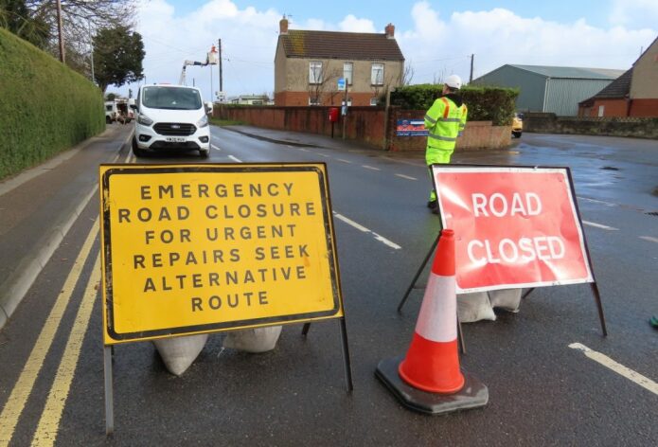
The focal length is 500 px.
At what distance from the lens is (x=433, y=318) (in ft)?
9.68

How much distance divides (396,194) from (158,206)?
725 centimetres

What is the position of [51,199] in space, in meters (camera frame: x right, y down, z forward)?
(-4.40, -0.38, 8.01)

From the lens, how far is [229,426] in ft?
8.57

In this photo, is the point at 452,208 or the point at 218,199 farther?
the point at 452,208

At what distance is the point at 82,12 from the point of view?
2381cm

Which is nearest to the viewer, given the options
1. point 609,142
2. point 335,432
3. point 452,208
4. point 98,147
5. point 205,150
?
point 335,432

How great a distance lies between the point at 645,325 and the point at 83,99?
21.4 metres

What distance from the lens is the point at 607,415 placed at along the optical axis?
9.09 feet

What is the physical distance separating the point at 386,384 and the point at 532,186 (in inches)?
77.6

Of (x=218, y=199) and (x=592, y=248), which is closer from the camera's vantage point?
(x=218, y=199)

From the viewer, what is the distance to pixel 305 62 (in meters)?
48.3

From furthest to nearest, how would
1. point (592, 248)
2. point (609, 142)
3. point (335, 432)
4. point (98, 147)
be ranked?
1. point (609, 142)
2. point (98, 147)
3. point (592, 248)
4. point (335, 432)

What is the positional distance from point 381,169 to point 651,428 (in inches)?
456

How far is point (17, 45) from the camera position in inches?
424

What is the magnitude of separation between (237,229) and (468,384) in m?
1.63

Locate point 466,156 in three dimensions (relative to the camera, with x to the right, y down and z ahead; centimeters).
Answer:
(493, -240, 1812)

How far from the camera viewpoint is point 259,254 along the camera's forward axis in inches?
117

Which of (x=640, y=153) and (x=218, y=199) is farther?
(x=640, y=153)

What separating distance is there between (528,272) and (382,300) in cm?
123

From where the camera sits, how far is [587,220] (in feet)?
25.6

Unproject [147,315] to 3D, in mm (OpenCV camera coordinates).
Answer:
(-968, 492, 2686)

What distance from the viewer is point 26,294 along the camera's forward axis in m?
4.28
